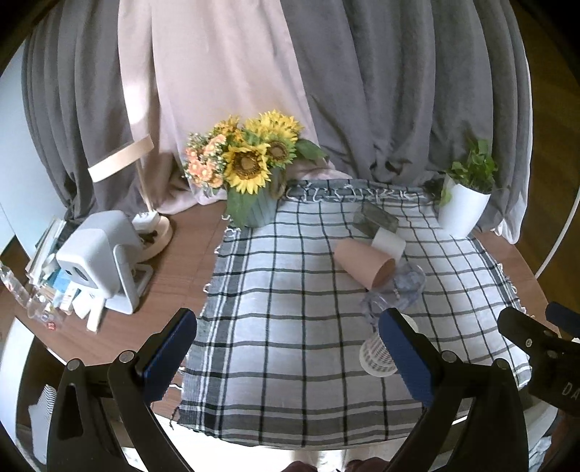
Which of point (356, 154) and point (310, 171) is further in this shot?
point (310, 171)

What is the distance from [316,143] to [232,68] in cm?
33.0

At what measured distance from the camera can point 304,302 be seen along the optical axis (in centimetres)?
39.3

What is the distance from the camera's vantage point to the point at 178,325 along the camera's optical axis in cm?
8.5

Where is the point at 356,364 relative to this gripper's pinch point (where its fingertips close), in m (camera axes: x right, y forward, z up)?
(0.108, 0.168, -0.147)

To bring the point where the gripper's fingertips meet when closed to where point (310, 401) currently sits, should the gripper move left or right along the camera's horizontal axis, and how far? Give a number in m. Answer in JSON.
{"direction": "right", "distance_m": 0.033}

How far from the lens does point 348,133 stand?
1.694 feet

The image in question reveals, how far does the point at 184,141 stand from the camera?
0.506 m

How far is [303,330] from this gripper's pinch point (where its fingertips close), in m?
0.246

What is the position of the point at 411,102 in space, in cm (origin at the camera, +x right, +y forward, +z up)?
(30.7, 40.0, 35.5)

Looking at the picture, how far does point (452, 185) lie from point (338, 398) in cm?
52.0

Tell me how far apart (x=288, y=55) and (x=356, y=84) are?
203 mm

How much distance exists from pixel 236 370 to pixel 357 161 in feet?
1.916

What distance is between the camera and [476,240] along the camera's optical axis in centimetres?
46.1

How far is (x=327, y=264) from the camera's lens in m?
0.459

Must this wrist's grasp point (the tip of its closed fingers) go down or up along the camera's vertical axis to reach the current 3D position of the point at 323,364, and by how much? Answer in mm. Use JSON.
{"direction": "down", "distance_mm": 145}

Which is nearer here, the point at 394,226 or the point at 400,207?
the point at 394,226

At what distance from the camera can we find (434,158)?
558 mm

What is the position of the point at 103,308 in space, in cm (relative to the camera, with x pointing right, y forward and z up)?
(-43.5, 37.7, -14.6)

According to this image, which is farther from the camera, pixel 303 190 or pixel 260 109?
pixel 303 190

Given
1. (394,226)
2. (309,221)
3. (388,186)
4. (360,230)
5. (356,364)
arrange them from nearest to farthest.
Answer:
(356,364) < (394,226) < (360,230) < (309,221) < (388,186)

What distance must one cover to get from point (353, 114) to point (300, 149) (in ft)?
0.538

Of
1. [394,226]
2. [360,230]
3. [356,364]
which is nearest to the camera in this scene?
[356,364]

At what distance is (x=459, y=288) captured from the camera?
0.371m

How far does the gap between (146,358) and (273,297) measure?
346mm

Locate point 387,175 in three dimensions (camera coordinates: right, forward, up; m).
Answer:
(0.304, 0.603, 0.214)

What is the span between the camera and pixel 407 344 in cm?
7.4
